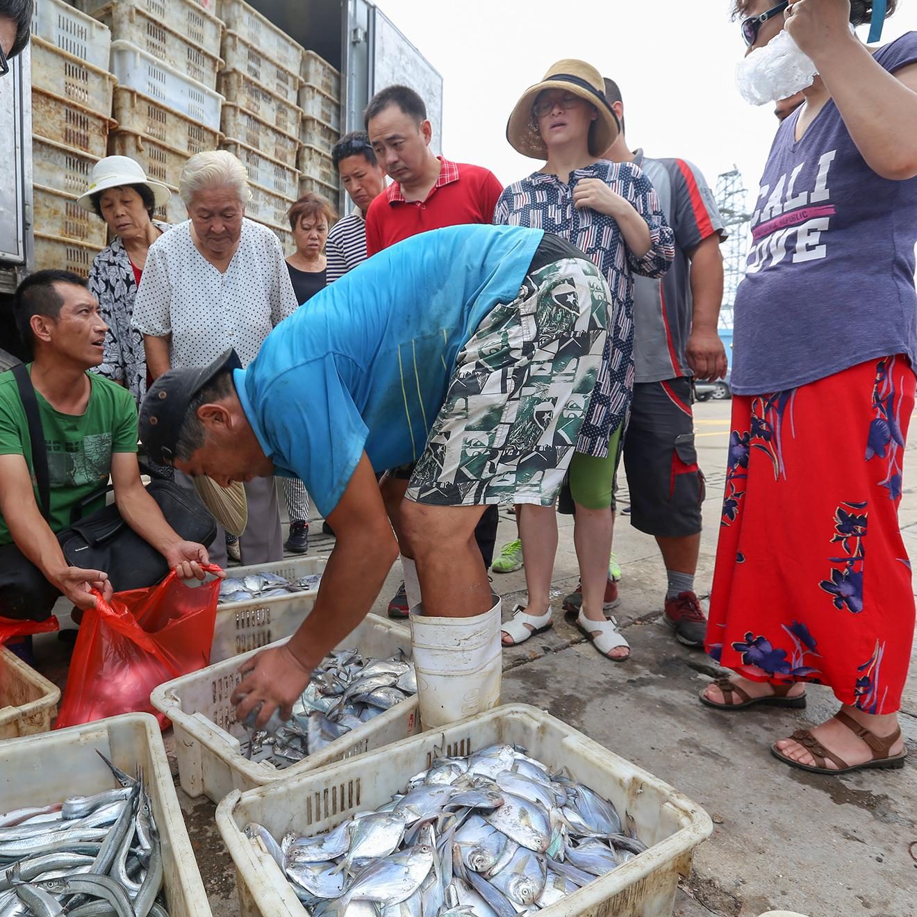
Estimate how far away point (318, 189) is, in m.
5.449
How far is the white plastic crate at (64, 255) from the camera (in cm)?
353.2
